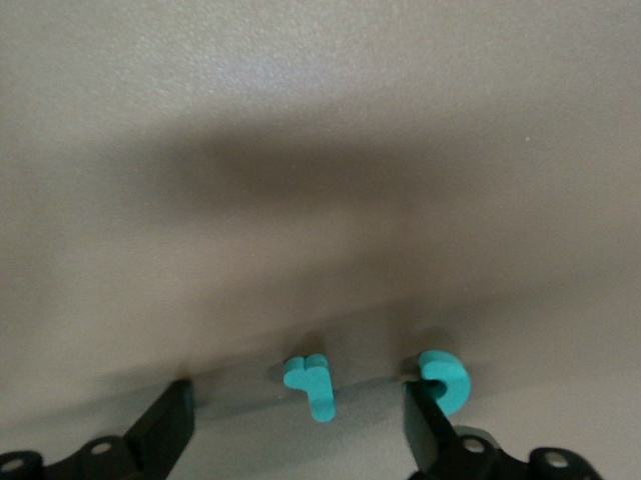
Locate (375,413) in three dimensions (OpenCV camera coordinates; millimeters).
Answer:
(20, 68, 154)

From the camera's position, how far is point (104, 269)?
126mm

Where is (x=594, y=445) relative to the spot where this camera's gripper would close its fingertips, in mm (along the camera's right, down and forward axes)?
(130, 27, 6)

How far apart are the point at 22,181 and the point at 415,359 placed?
0.143m

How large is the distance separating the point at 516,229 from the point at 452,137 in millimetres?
40

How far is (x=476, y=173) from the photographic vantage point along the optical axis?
0.412 feet

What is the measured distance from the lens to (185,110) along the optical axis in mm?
112

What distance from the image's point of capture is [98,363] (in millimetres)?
137

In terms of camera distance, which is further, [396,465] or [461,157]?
[396,465]

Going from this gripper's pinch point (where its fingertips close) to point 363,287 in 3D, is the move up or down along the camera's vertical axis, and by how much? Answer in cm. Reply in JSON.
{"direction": "up", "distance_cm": 4.7}

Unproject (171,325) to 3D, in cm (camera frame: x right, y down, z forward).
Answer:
(-5.3, 2.8, 13.4)

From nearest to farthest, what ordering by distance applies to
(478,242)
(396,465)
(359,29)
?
1. (359,29)
2. (478,242)
3. (396,465)

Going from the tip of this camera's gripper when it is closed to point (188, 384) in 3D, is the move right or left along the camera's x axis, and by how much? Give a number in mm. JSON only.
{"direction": "left", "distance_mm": 41}

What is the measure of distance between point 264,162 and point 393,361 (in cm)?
8.7

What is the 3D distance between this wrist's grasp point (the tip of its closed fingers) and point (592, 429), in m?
0.128

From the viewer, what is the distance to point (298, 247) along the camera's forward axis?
129 millimetres

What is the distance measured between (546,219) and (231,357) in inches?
4.76

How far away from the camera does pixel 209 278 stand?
130mm

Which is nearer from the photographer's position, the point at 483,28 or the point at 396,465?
the point at 483,28

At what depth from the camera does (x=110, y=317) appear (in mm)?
131

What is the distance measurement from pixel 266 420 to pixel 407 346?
6.2cm

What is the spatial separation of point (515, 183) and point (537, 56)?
0.038 m

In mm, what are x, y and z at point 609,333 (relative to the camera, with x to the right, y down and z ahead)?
(112, 35, 151)

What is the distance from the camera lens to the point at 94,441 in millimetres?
105

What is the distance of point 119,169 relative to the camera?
4.58 inches

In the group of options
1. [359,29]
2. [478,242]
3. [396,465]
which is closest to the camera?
[359,29]

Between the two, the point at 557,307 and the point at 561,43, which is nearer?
the point at 561,43
